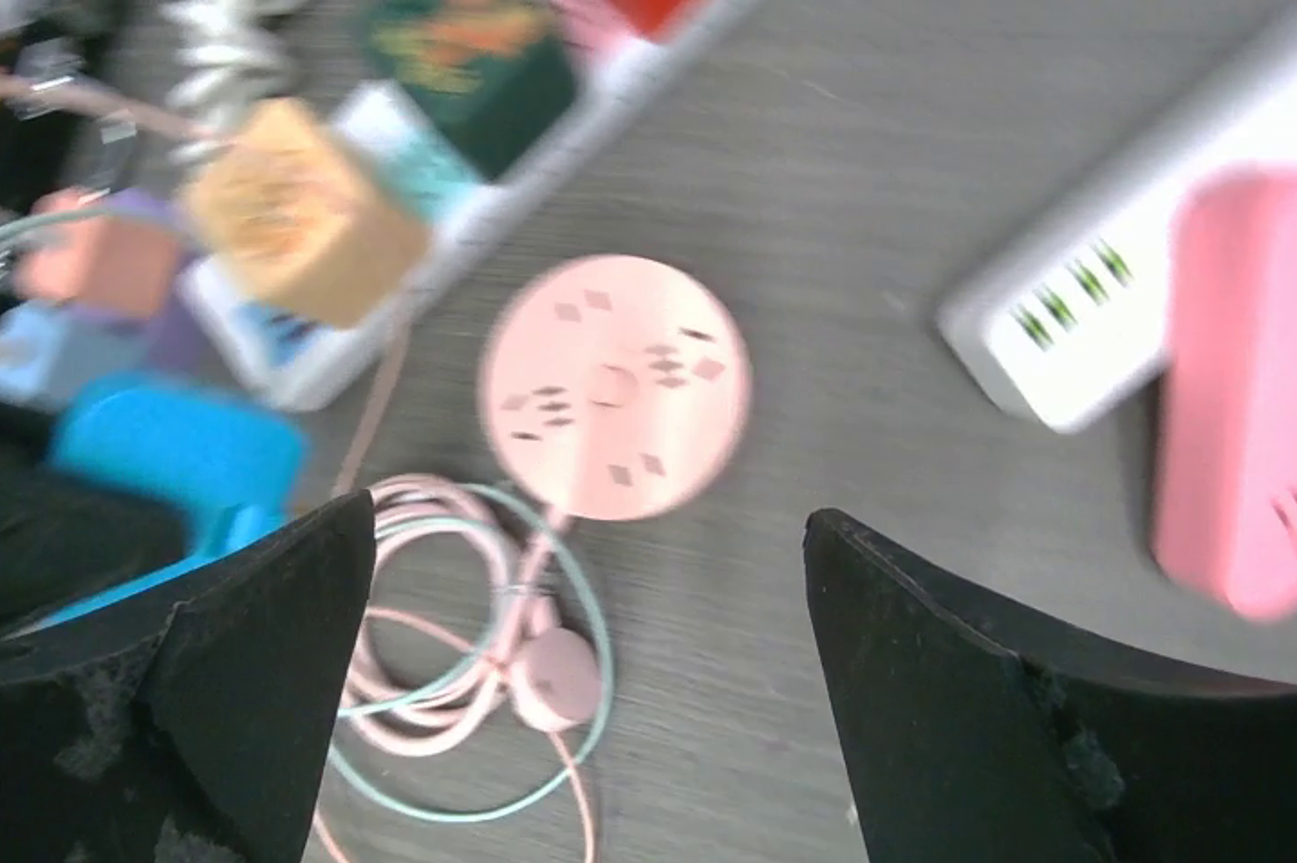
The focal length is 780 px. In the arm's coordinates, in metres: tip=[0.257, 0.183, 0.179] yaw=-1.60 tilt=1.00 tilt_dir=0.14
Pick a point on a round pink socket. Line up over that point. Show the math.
Round pink socket: at (616, 371)
Spot straight below the gripper: (701, 516)
Offset right in the picture ≈ -0.028 m
Offset up in the picture ≈ 0.054 m
Picture right, in the arm's axes = (cos(yaw), sin(yaw)) = (cos(-1.60), sin(-1.60)) = (-0.029, -1.000)
Picture up, in the arm's axes = (-sin(yaw), cos(yaw)) = (1.000, -0.029)
Move = offset right × picture right + offset up × picture up = -0.028 × (-0.029, -1.000) + 0.054 × (1.000, -0.029) = (0.055, 0.026) m
Target = tip + move = (0.257, 0.183) + (0.055, 0.026) = (0.312, 0.209) m
Distance to move = √(0.055² + 0.026²) = 0.061 m
Already lined up (within 0.02 m)? 0.061 ≥ 0.02, so no
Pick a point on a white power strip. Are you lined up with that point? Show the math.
White power strip: at (1052, 324)
Spot straight below the gripper: (701, 516)
Offset right in the picture ≈ 0.119 m
Offset up in the picture ≈ 0.063 m
Picture right, in the arm's axes = (cos(yaw), sin(yaw)) = (cos(-1.60), sin(-1.60)) = (-0.029, -1.000)
Picture up, in the arm's axes = (-sin(yaw), cos(yaw)) = (1.000, -0.029)
Move = offset right × picture right + offset up × picture up = 0.119 × (-0.029, -1.000) + 0.063 × (1.000, -0.029) = (0.060, -0.121) m
Target = tip + move = (0.257, 0.183) + (0.060, -0.121) = (0.317, 0.062) m
Distance to move = √(0.060² + (-0.121)²) = 0.135 m
Lined up (within 0.02 m)? 0.135 ≥ 0.02, so no
